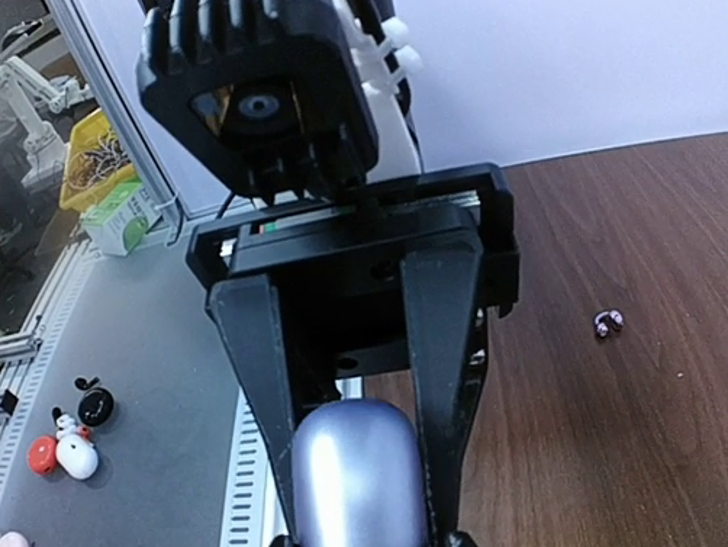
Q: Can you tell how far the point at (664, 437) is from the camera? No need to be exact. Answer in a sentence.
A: I'd estimate 33 centimetres.
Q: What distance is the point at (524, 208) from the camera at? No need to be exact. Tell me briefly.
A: Estimated at 58 centimetres.
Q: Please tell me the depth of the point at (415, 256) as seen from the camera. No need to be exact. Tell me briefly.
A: Close to 12 centimetres.
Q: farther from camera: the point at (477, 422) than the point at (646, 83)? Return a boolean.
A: False
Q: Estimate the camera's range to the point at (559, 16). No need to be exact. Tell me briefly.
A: Maybe 55 centimetres.
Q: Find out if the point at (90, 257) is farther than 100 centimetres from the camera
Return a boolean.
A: False
